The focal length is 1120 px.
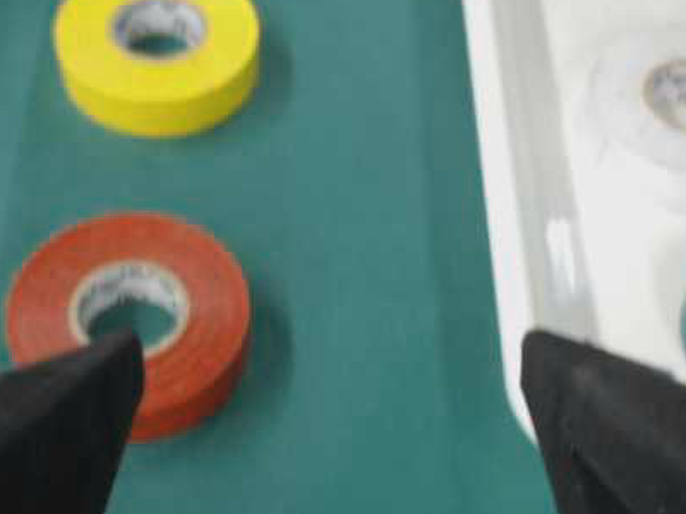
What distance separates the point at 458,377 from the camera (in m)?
0.35

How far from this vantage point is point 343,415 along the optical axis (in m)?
0.34

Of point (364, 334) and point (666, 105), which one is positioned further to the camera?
point (666, 105)

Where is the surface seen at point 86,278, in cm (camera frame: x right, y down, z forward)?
(-7.8, 0.7, 34.0)

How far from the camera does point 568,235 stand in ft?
1.27

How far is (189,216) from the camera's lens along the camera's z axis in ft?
1.25

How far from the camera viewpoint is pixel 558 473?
0.14 meters

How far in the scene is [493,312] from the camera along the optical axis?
36.5cm

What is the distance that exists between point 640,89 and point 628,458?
1.039 ft

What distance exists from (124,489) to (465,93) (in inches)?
7.80

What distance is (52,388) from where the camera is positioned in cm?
12.3

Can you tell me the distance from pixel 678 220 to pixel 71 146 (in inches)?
8.50

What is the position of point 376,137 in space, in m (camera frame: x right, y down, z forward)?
(0.012, -0.043, 0.408)

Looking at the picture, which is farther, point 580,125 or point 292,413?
point 580,125

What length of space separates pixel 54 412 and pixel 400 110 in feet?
1.02

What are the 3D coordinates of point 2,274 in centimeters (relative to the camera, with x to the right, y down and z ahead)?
(-11.1, 0.6, 36.2)

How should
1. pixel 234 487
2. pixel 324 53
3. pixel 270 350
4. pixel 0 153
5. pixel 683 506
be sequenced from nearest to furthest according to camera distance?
pixel 683 506
pixel 234 487
pixel 270 350
pixel 0 153
pixel 324 53

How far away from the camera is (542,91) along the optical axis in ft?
1.40

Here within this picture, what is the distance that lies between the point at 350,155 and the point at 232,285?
0.08 m

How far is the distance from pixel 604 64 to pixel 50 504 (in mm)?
327

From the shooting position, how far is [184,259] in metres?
0.35

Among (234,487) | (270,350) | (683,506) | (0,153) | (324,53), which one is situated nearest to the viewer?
(683,506)

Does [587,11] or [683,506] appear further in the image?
[587,11]
